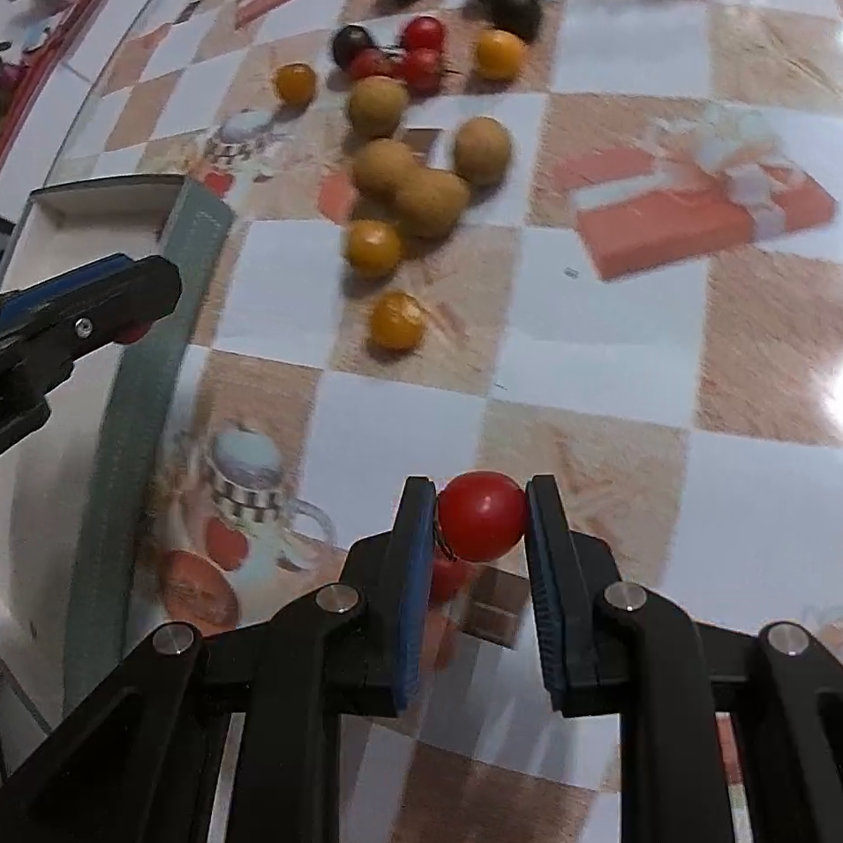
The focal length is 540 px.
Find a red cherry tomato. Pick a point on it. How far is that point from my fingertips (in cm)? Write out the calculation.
Where the fingertips would meet: at (481, 508), depth: about 12.9 cm
Red cherry tomato: at (482, 510), depth: about 11.0 cm
Forward = object depth - fingertip depth = 11.0 - 12.9 = -1.9 cm
Right of the fingertips: about 0.0 cm
Down from the fingertips: about -0.5 cm
Distance = sqrt(forward^2 + right^2 + down^2) = sqrt((-1.9)^2 + 0.0^2 + (-0.5)^2) = 2.0 cm
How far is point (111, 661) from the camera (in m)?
0.19
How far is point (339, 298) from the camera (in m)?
0.21
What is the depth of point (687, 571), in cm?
14.7
